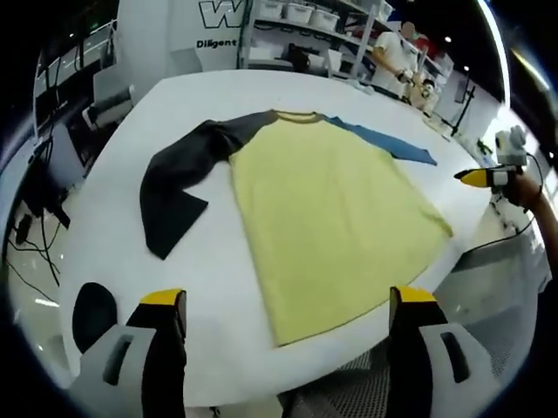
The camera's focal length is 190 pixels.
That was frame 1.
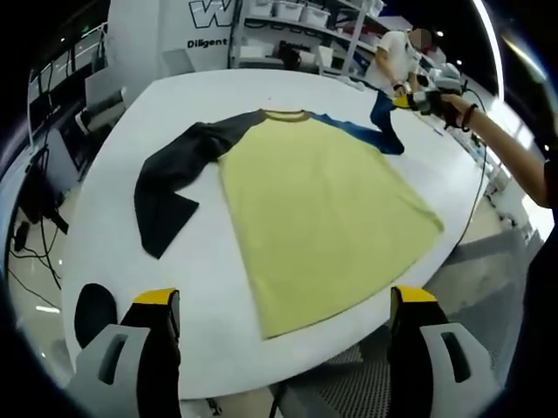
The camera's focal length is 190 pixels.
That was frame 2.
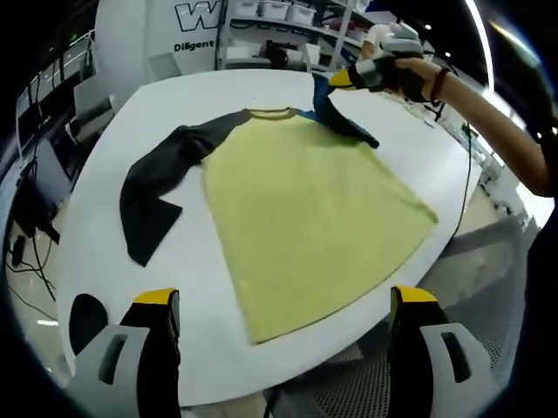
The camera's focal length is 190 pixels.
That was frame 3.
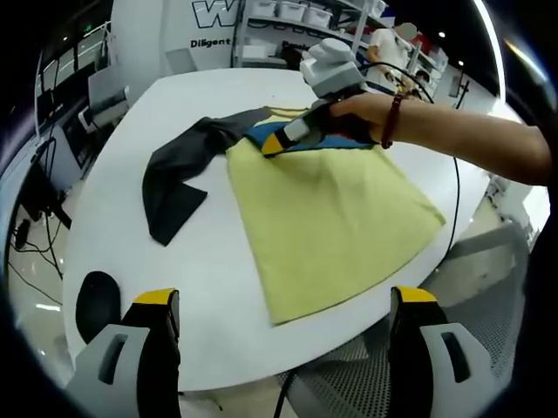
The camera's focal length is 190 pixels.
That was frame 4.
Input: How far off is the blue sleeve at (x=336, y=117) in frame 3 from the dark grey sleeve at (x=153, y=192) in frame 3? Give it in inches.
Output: My estimate is 15.0 inches.
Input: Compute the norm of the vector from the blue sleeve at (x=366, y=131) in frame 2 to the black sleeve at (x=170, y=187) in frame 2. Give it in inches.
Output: Best guess: 19.7 inches.
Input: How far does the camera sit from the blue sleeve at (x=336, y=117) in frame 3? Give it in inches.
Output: I'd estimate 14.5 inches.
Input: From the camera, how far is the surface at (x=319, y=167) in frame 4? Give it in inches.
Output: The surface at (x=319, y=167) in frame 4 sits about 11.7 inches away.
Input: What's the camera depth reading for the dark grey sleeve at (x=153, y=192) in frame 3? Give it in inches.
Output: It's about 8.4 inches away.
